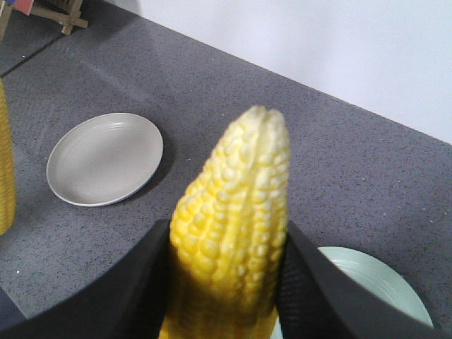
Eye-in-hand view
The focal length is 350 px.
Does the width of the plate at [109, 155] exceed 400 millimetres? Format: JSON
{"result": false}
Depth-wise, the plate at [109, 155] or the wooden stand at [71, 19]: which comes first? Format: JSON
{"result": "plate"}
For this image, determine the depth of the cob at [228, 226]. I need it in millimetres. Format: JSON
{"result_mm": 99}
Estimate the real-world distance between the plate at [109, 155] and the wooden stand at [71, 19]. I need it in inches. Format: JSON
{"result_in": 19.3}
